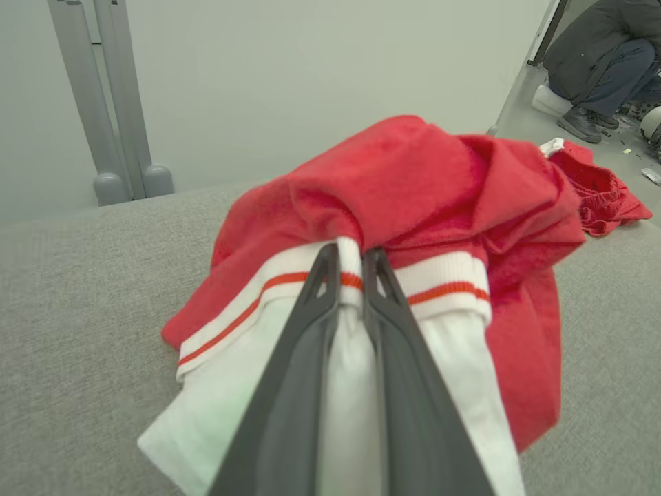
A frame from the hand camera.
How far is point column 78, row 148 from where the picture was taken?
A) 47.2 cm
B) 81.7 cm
A
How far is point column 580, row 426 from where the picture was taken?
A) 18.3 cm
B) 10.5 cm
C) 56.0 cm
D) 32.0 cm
A
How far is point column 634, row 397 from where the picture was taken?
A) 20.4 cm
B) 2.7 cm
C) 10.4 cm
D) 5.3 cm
A
